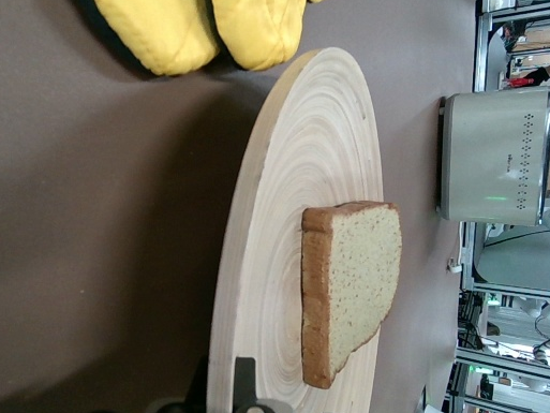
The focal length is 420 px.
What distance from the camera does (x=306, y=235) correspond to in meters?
0.251

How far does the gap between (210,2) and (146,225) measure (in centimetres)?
9.2

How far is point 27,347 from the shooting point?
12.5 centimetres

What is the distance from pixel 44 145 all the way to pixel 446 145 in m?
0.777

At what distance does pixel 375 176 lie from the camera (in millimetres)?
336

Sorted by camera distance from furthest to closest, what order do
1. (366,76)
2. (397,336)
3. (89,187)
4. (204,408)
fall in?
(397,336) → (366,76) → (89,187) → (204,408)

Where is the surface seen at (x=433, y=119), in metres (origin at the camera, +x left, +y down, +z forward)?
(-0.279, -0.153, 0.755)

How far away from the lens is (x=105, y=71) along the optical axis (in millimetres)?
147

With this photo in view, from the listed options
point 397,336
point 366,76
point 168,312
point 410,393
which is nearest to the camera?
point 168,312

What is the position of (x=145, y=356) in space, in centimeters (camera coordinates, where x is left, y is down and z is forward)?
(5.4, 6.3, 16.7)

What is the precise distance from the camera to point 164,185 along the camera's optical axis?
174 mm

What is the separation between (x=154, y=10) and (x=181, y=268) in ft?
0.343

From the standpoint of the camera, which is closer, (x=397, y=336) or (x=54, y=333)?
(x=54, y=333)

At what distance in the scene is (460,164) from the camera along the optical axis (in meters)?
0.788

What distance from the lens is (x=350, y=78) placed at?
24.7 cm

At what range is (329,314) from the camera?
254mm

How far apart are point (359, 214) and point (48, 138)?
7.73 inches

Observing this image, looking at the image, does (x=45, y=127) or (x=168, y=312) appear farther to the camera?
(x=168, y=312)

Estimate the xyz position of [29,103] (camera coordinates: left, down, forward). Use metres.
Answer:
(0.075, -0.032, 0.124)

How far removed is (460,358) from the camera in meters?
1.449

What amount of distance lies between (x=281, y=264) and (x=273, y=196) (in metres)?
0.043

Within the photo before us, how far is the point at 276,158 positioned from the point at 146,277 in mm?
81

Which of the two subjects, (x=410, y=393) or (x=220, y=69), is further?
(x=410, y=393)
